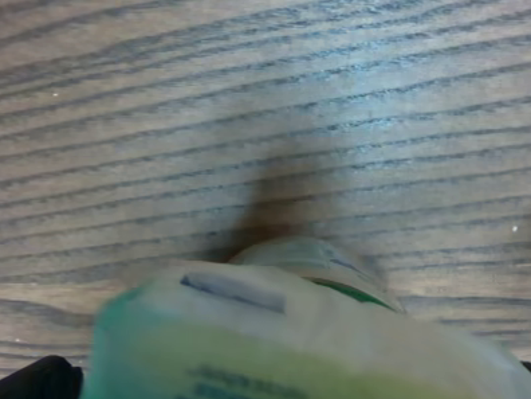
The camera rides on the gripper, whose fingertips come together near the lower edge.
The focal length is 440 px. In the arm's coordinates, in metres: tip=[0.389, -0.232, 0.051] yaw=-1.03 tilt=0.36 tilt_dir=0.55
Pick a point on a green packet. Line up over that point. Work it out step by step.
Green packet: pixel (258, 374)
Spot straight below the gripper: (286, 310)
Gap right in the picture ≈ -0.003 m
Gap up in the picture ≈ 0.018 m, after correcting for the viewing angle (in raw pixels, the point is below the landing spot)
Picture right, in the arm's axes = (cos(yaw), sin(yaw)) = (cos(-1.03), sin(-1.03)) = (0.515, -0.857)
Picture up, in the arm's axes = (-sin(yaw), cos(yaw)) = (0.857, 0.515)
Move = gap right × picture right + gap up × picture up = -0.003 × (0.515, -0.857) + 0.018 × (0.857, 0.515) = (0.014, 0.012) m
Goal = tip + move = (0.389, -0.232) + (0.014, 0.012) = (0.403, -0.220) m
Distance to move = √(0.014² + 0.012²) = 0.018 m
Lined up before moving (within 0.02 m)? 0.018 < 0.02, so yes
